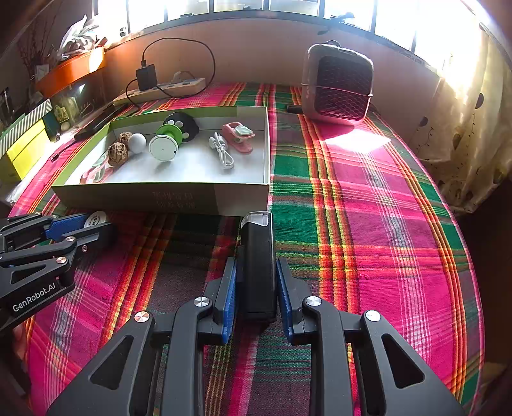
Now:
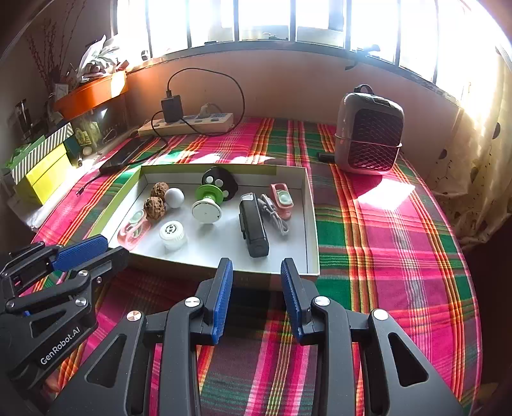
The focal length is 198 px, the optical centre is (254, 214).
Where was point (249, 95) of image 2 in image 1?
[221, 60]
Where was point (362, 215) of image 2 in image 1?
[329, 153]
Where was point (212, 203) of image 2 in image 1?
[168, 137]
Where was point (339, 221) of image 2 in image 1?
[303, 156]
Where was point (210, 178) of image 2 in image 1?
[171, 121]
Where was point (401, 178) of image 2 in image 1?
[375, 131]
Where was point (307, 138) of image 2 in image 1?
[277, 96]
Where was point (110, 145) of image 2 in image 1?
[87, 119]
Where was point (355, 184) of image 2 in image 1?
[323, 129]
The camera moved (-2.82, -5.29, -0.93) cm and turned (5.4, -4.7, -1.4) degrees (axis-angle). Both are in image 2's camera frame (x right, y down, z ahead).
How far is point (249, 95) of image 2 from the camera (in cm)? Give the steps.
In image 1: (221, 60)
Lens distortion: too large to triangulate
Estimated depth ≈ 45.6 cm
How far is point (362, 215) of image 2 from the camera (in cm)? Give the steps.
In image 1: (329, 153)
Lens distortion: too large to triangulate
Estimated depth ≈ 22.9 cm
